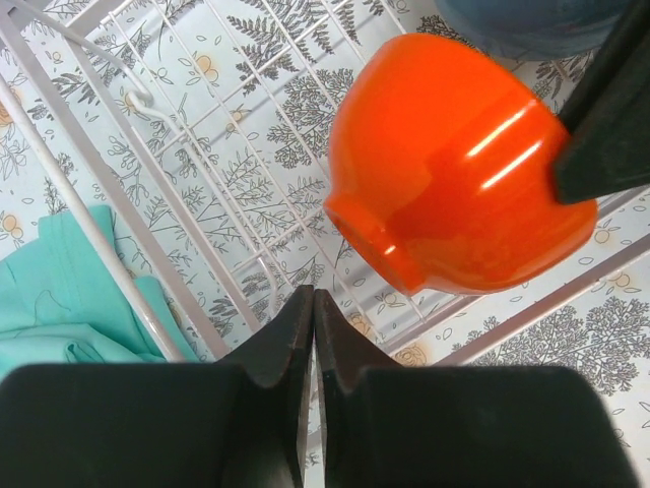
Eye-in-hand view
When you look at this photo, can you tell me which of the two, pixel (x=523, y=310) or pixel (x=560, y=128), is positioned farther away from the camera that took it? Use a full sentence.
=> In terms of distance to the camera, between pixel (x=523, y=310) and pixel (x=560, y=128) the larger belongs to pixel (x=523, y=310).
please estimate depth for pixel (x=136, y=148)
In metres, please. Use a full sentence.
=> The scene depth at pixel (x=136, y=148) is 0.284 m.
For pixel (x=451, y=88) and pixel (x=93, y=46), which is farther from the camera? Use a full sentence.
=> Between pixel (x=93, y=46) and pixel (x=451, y=88), the one that lies farther from the camera is pixel (x=93, y=46).
Pixel (x=79, y=167) is less than 0.55 m from camera, true? Yes or no?
=> Yes
